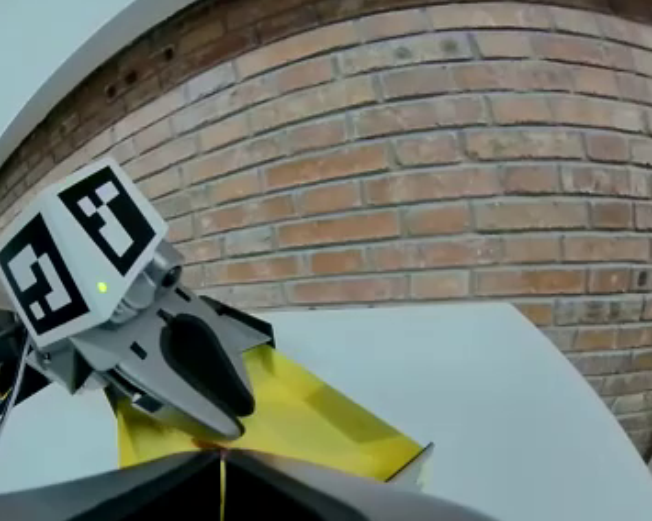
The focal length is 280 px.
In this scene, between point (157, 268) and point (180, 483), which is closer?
point (180, 483)

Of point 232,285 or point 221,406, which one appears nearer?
point 221,406

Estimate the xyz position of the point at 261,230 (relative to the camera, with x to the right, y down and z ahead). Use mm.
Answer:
(-126, -63, 556)

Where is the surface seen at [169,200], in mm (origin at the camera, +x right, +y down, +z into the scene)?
(-346, -150, 570)

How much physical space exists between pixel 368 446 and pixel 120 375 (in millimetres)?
195

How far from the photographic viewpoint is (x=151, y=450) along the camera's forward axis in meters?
0.17

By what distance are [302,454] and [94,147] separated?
33.22 inches

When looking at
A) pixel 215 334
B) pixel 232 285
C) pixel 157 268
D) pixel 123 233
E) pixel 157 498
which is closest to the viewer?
pixel 157 498

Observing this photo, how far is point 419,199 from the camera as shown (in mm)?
505

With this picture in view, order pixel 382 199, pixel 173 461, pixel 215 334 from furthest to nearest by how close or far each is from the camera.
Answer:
pixel 382 199 → pixel 215 334 → pixel 173 461

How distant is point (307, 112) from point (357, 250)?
26.6 centimetres

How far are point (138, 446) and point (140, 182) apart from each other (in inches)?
24.08

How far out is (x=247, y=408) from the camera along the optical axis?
0.18 metres

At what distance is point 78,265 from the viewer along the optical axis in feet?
0.27

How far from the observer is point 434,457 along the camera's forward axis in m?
0.20

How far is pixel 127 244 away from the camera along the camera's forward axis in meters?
0.12

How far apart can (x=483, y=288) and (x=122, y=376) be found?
566 millimetres

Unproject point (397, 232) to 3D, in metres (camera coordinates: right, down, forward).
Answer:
(0.128, -0.051, 0.521)

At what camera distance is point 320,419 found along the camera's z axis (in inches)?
9.72

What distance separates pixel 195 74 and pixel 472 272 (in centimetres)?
66.1

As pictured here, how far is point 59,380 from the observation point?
10.1cm

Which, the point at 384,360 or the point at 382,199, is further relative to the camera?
the point at 382,199

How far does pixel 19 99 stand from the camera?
411 millimetres
